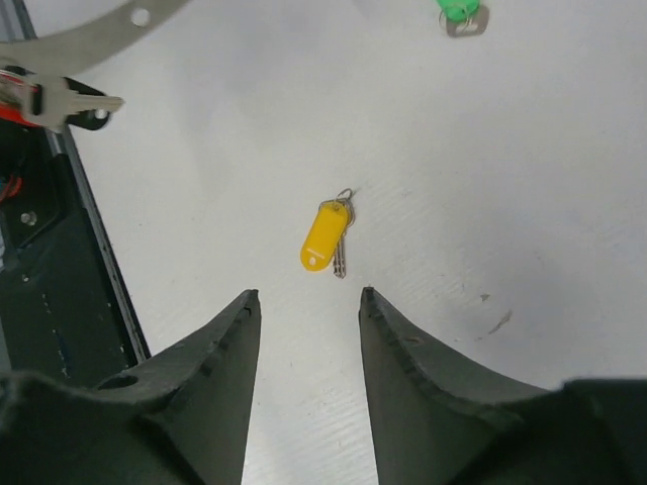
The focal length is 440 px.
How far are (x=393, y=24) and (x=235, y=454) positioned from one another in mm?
291

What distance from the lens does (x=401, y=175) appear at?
282 mm

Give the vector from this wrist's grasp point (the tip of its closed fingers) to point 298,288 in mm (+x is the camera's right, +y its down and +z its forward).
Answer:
(-12, 12, 148)

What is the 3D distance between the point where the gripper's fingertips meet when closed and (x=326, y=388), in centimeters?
15.0

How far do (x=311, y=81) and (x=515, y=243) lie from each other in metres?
0.179

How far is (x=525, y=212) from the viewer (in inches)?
9.91

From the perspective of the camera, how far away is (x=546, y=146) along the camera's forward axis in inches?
9.95

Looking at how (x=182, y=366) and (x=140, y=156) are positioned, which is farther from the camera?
(x=140, y=156)

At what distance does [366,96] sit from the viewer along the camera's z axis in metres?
0.299

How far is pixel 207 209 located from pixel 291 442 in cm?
17.8

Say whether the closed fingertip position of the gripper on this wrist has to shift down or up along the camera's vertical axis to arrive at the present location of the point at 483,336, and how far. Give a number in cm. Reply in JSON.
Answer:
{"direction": "down", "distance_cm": 3.5}

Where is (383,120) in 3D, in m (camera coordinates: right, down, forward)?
(0.040, -0.081, 0.292)

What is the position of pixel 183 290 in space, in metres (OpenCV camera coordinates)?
(-0.108, 0.037, 0.332)

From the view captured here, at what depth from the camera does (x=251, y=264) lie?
12.33 inches

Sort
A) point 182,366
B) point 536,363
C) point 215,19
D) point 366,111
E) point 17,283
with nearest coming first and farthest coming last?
point 182,366, point 536,363, point 366,111, point 215,19, point 17,283

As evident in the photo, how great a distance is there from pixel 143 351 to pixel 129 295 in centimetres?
4.7

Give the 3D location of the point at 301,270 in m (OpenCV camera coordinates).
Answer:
(-0.015, 0.019, 0.298)

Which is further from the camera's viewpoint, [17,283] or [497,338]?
[17,283]

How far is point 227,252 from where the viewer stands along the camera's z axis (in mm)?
323

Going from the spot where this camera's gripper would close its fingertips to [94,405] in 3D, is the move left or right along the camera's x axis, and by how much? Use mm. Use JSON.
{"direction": "left", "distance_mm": 17}

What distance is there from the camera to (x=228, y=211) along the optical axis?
327 millimetres

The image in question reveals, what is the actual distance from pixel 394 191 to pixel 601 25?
0.148 meters

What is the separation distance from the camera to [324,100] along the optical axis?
1.020 ft

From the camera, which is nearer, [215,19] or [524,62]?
[524,62]

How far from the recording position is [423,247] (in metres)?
0.270

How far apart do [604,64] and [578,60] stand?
0.043 ft

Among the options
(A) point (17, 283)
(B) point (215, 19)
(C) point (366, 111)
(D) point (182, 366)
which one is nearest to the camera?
(D) point (182, 366)
